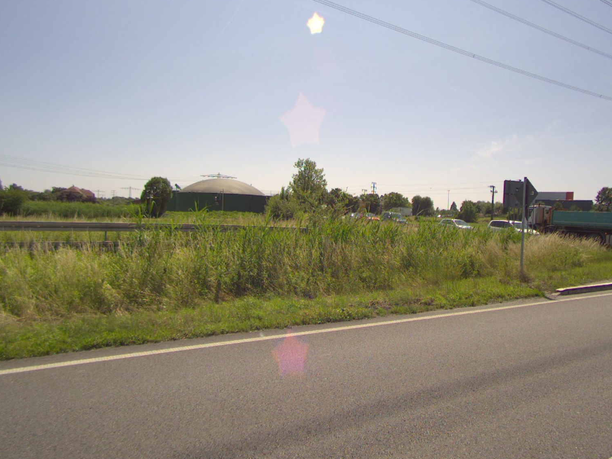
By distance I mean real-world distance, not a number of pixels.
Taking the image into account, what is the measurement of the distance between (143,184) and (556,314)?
256 ft

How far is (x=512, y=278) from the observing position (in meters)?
10.0

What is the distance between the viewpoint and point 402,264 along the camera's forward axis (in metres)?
11.3

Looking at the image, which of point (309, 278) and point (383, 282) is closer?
point (309, 278)

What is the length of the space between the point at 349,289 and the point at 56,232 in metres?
11.0

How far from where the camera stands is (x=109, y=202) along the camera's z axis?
237 ft

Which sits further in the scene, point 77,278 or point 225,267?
point 225,267

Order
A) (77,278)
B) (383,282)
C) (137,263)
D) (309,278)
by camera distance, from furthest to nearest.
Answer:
(383,282) > (309,278) > (137,263) > (77,278)

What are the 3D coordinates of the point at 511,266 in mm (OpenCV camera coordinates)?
(5493, 939, 10612)

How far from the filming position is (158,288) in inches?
301

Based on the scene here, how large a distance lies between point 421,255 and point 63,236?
12.1 meters

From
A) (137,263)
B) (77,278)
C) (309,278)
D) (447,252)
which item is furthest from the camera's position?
(447,252)

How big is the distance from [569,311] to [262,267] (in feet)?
20.5

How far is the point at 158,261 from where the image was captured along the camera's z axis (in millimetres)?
7985

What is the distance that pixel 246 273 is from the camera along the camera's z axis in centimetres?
875

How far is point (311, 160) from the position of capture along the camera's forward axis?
74.6 meters

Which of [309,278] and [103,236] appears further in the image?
[103,236]

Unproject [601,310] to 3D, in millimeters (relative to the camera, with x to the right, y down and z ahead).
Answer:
(5522, 1461, 7389)

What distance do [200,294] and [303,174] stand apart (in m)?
66.1

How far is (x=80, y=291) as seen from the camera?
23.3 feet

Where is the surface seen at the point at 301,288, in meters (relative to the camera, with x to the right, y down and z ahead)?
(-0.08, 1.21, 8.61)

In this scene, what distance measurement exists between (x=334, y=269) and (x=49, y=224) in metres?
10.3

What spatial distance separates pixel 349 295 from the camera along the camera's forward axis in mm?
8632
